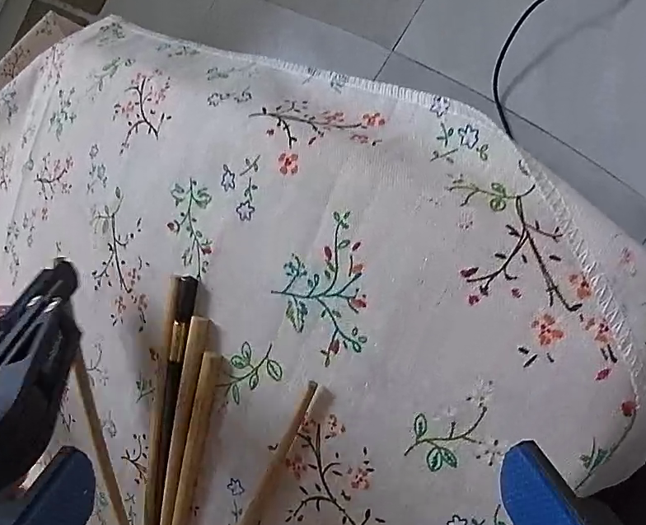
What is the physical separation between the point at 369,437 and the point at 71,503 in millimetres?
119

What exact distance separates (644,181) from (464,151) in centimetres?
26.3

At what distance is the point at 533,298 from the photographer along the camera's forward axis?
0.156 metres

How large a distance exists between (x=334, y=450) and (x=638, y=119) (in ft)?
1.192

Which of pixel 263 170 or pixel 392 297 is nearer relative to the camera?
pixel 392 297

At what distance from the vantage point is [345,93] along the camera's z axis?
0.758 feet

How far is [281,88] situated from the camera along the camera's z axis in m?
0.242

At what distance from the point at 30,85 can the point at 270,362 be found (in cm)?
34.4

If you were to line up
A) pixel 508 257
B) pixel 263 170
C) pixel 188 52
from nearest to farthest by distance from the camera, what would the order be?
1. pixel 508 257
2. pixel 263 170
3. pixel 188 52

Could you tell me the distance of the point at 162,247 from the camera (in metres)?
0.252

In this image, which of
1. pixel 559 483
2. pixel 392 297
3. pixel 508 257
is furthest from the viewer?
pixel 392 297

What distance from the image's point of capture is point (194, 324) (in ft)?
0.753

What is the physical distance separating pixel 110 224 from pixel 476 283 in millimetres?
210

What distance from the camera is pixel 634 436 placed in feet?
0.471

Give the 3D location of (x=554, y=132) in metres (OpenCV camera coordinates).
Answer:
(0.198, -0.115, 0.394)

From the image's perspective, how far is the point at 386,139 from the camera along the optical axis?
20.4 centimetres

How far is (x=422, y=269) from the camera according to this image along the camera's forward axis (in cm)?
17.6

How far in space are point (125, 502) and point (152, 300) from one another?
127mm

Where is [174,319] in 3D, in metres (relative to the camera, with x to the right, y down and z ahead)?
(-0.071, 0.027, 0.236)

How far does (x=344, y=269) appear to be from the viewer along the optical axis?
193 mm

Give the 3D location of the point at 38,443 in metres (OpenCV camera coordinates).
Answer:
(-0.095, 0.059, 0.142)

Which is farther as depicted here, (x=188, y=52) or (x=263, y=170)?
(x=188, y=52)

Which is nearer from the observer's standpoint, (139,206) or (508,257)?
(508,257)
